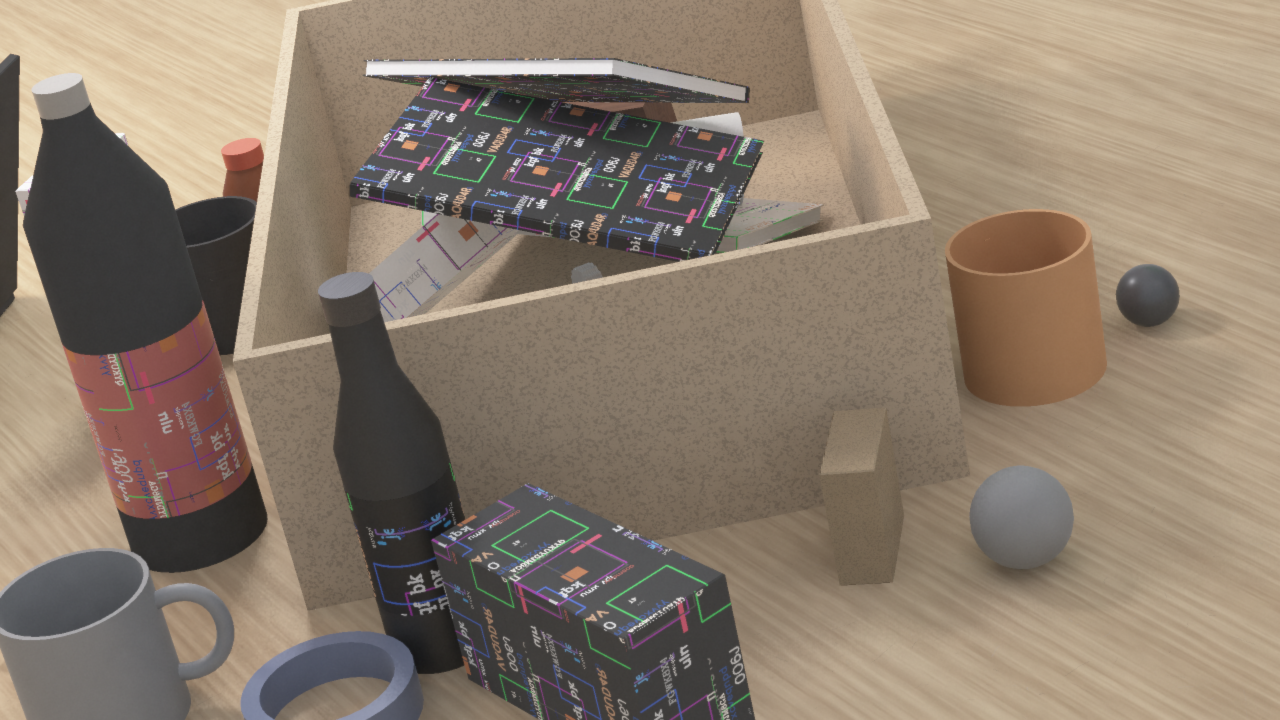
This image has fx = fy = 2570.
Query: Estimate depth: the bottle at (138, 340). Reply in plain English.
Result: About 5.0ft from the camera.
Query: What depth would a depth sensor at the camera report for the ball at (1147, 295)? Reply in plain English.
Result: The camera is 5.3ft from the ball at (1147, 295).
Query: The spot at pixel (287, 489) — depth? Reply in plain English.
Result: About 4.9ft from the camera.
